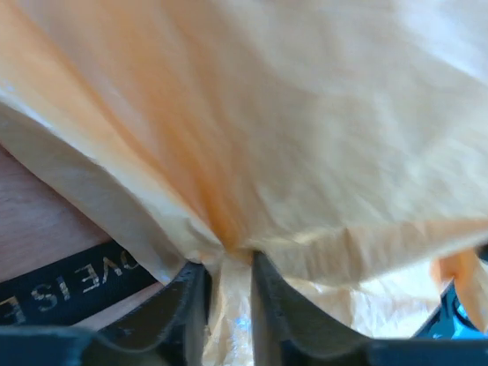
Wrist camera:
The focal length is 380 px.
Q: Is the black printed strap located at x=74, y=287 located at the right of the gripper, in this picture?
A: no
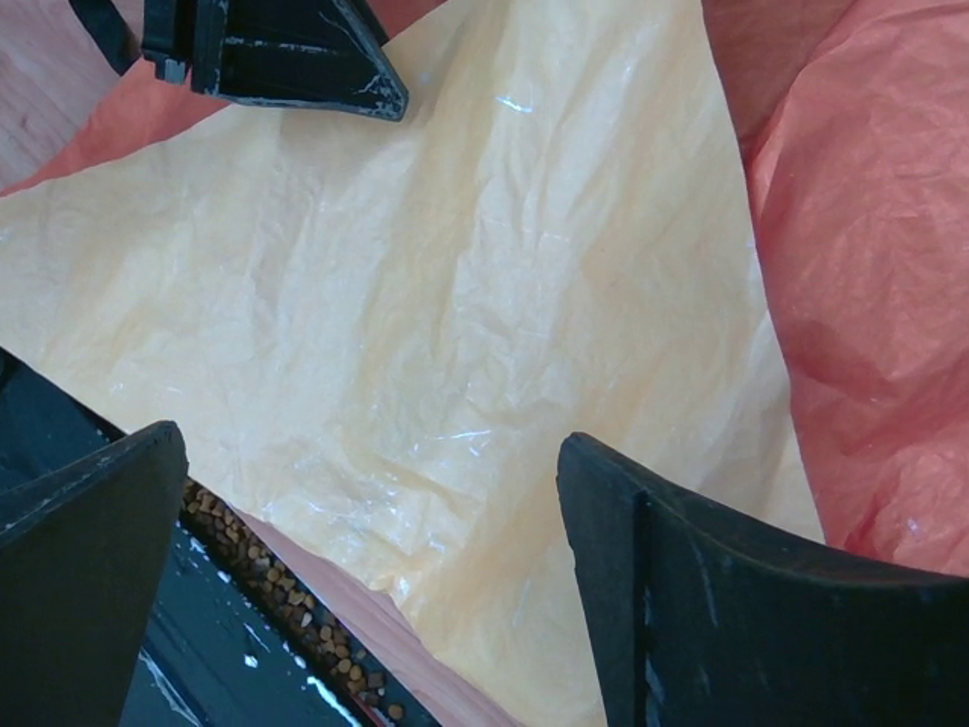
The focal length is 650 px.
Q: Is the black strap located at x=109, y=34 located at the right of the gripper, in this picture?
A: no
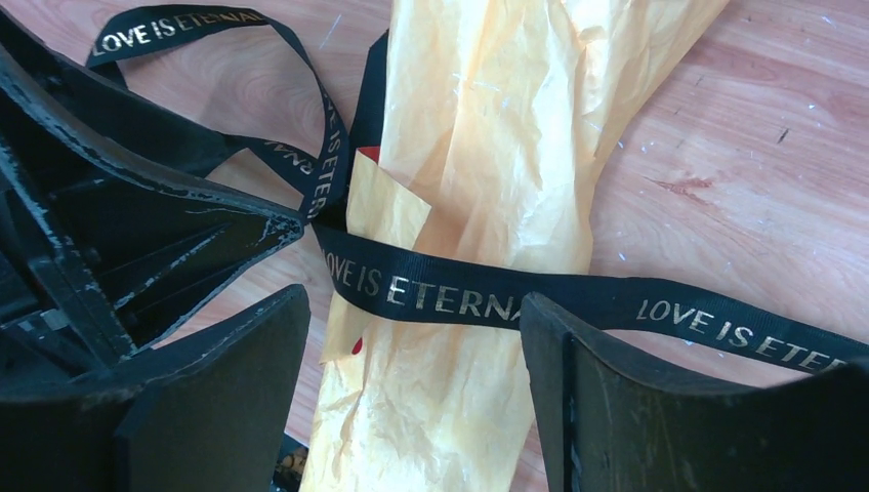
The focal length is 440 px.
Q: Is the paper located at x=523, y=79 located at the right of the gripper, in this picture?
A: yes
